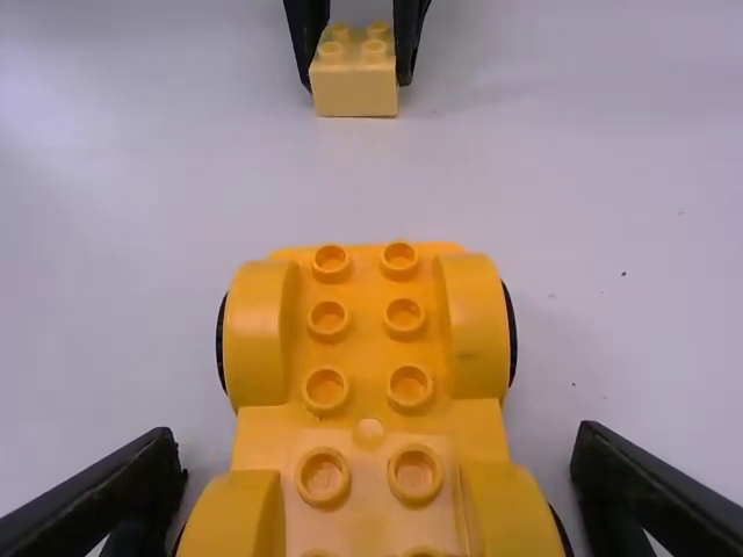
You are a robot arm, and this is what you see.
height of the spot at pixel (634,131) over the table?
0.0 centimeters
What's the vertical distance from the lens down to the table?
10.7 centimeters
